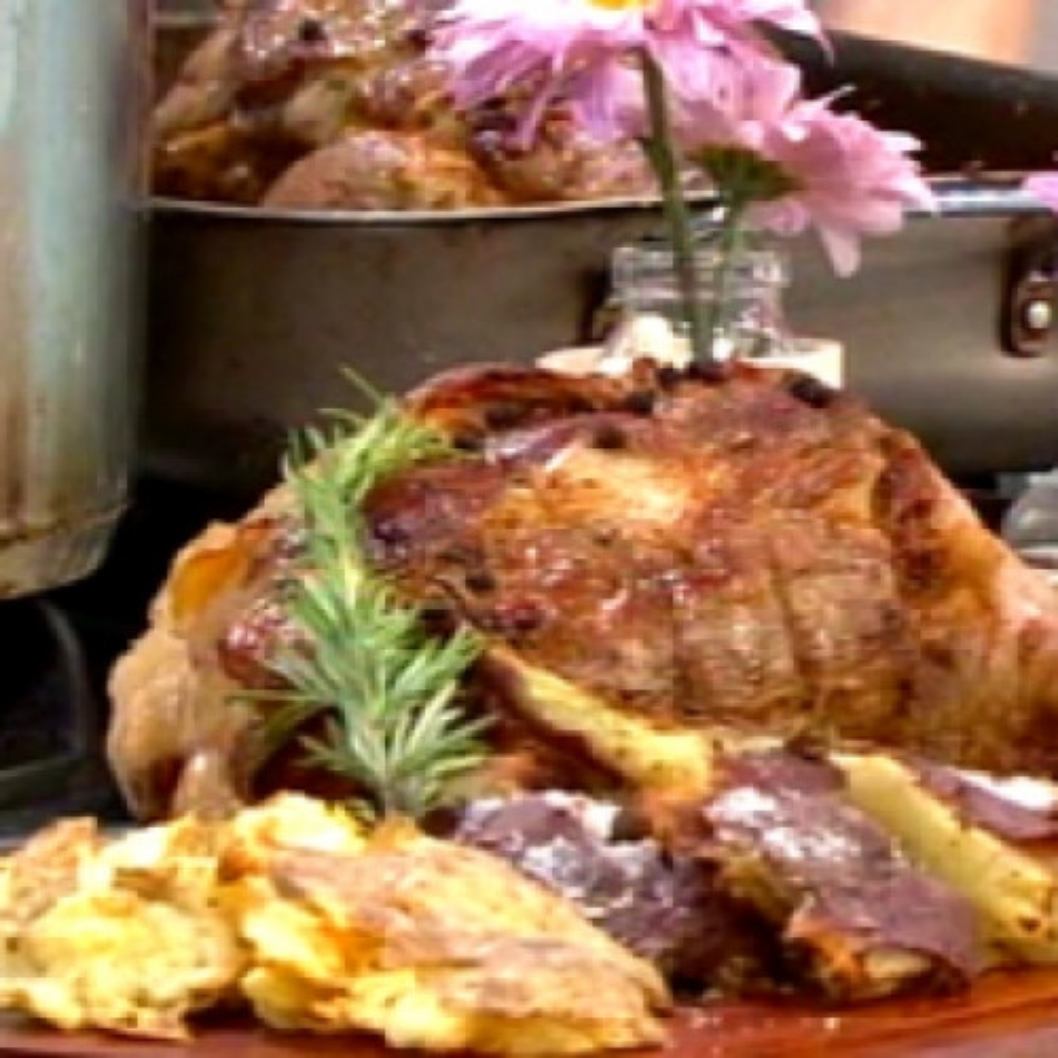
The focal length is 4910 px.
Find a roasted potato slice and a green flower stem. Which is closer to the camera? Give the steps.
Roasted potato slice: at (439, 955), depth ≈ 98.8 cm
Green flower stem: at (673, 206), depth ≈ 125.7 cm
Comparison: 98.8 < 125.7
Closer to the camera: roasted potato slice
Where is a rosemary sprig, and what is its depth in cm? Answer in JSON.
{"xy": [367, 629], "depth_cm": 109.0}
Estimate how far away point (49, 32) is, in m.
1.334
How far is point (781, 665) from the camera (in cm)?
111.6
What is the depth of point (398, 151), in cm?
151.6
